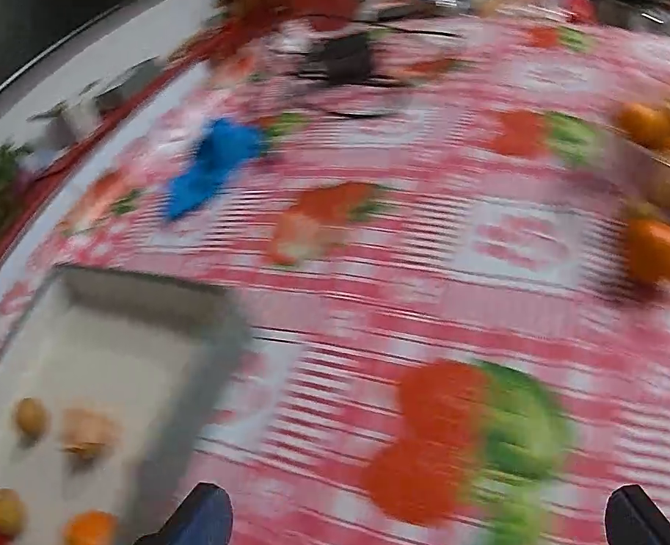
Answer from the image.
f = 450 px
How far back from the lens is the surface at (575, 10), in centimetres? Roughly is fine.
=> ~74 centimetres
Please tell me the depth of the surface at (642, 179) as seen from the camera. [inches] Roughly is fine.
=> ~8 inches
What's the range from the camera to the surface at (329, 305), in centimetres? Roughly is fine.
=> ~24 centimetres
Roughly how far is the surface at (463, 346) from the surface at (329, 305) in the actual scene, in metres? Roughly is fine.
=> ~0.08 metres
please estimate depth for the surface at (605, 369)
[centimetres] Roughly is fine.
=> ~17 centimetres
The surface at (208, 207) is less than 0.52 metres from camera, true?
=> Yes
